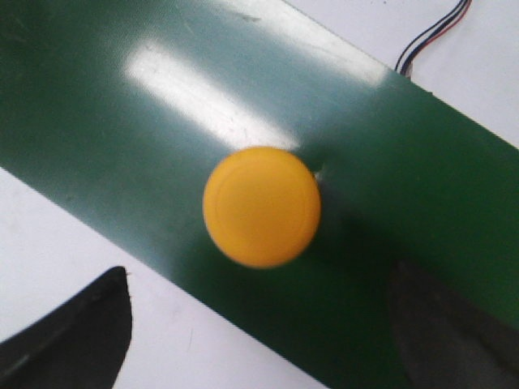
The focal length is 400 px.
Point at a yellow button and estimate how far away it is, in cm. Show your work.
Pixel: (262, 198)
Edge pixels: (261, 147), (261, 267)
Apparent size = 267 − 147 = 120 px
Actual size ≈ 3.9 cm
Depth = focal length × actual size / apparent size = 400 × 3.9 / 120 = 13.0 cm
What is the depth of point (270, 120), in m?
0.199
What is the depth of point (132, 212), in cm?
20.7
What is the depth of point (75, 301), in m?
0.093
